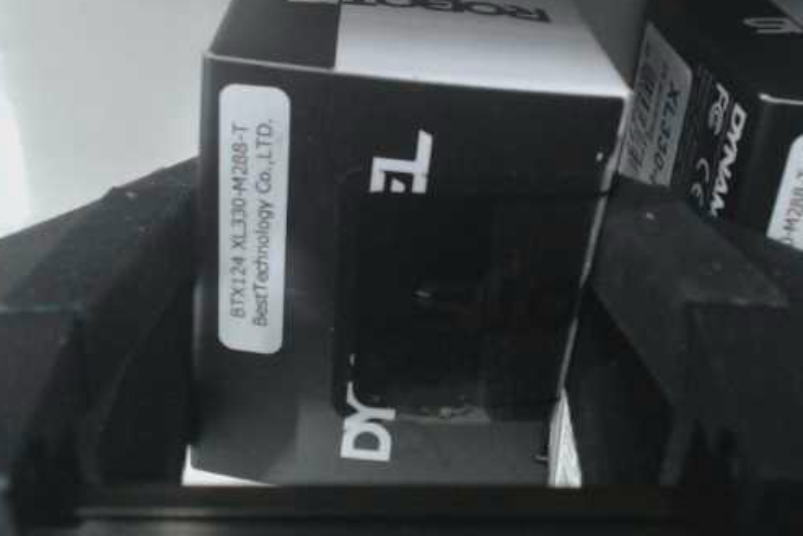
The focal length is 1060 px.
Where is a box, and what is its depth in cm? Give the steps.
Location: (409, 121)
Edges: (201, 210), (591, 246)
Apparent size = √((591 − 201)² + (246 − 210)²) = 392 px
Real size ≈ 4.7 cm
Depth = focal length × real size / apparent size = 1060 × 4.7 / 392 = 12.7 cm
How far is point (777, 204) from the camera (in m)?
0.14
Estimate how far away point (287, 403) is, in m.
0.14
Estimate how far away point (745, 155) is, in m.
0.14
